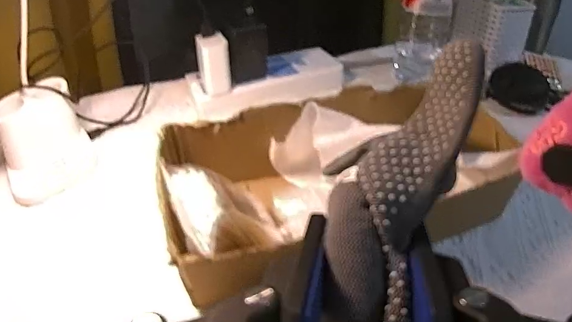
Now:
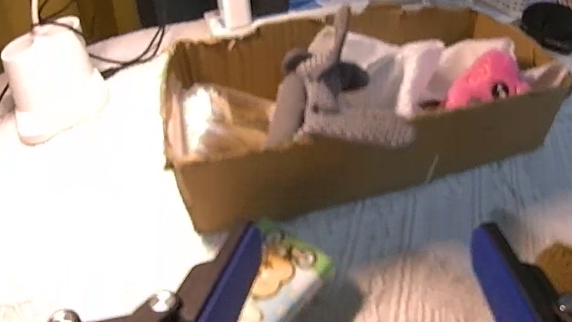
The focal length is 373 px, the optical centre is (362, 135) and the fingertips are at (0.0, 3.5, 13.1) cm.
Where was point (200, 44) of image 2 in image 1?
[187, 127]
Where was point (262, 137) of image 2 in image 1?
[252, 227]
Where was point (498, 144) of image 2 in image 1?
[459, 222]
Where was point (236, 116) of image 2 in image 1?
[228, 206]
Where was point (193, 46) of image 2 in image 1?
[181, 129]
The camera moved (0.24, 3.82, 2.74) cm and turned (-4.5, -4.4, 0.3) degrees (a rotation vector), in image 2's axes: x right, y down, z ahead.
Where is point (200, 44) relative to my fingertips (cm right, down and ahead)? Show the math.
In image 1: (187, 127)
Lens distortion: too large to triangulate
Estimated depth ~ 24.0 cm
Right of the camera ~ -11.4 cm
Down from the camera ~ -6.4 cm
From the fingertips = (right, down, depth) - fingertips = (-11.4, -6.4, 24.0) - (0.0, 3.5, 13.1) = (-11.4, -9.9, 10.9) cm
If I closed now, would that point be between the fingertips? no
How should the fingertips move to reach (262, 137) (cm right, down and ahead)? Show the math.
In image 1: (252, 227)
Lens distortion: too large to triangulate
Estimated depth ~ 19.4 cm
Right of the camera = (x - centre x) * depth / focal length = (262 - 362) * 19.4 / 373 = -5.2 cm
Down from the camera = (y - centre y) * depth / focal length = (137 - 135) * 19.4 / 373 = 0.1 cm
From the fingertips = (right, down, depth) - fingertips = (-5.2, 0.1, 19.4) - (0.0, 3.5, 13.1) = (-5.2, -3.4, 6.3) cm
If I closed now, would that point be between the fingertips? no
